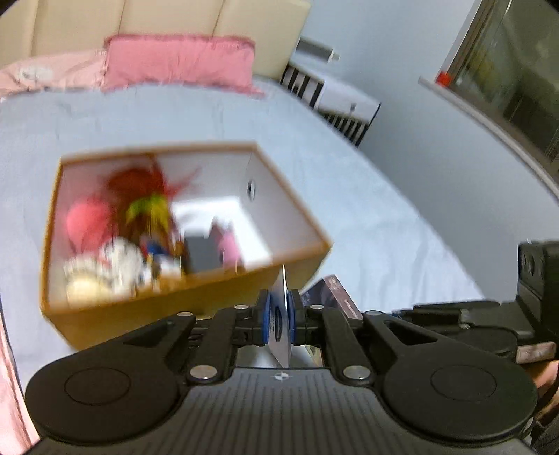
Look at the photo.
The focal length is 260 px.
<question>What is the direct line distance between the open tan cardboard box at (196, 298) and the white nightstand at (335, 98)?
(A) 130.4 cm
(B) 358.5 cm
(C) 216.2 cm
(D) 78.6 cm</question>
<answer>A</answer>
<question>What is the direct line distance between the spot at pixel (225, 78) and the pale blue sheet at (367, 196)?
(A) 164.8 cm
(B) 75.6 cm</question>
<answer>B</answer>
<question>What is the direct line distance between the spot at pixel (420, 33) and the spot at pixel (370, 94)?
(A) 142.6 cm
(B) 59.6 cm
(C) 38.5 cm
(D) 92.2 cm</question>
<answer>B</answer>
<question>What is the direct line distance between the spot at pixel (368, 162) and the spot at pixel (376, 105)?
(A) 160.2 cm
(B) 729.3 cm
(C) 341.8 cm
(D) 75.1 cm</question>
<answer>D</answer>
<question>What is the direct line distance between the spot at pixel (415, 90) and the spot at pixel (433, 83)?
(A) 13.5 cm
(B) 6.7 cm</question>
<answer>A</answer>
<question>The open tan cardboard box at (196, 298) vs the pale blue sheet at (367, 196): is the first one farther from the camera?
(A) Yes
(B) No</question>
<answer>B</answer>
